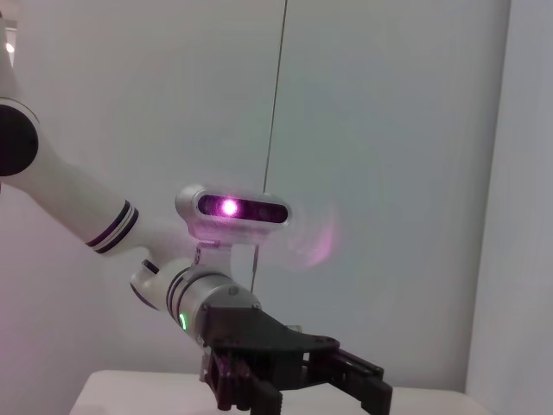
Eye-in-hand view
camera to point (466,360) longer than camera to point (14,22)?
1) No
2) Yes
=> 2
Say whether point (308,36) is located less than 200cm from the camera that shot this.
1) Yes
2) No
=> 1
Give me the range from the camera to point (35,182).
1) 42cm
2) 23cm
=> 1
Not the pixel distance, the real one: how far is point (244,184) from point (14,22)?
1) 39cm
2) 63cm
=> 1
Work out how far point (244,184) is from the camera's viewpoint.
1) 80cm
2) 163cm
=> 1
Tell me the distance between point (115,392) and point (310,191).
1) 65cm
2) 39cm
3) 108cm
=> 2
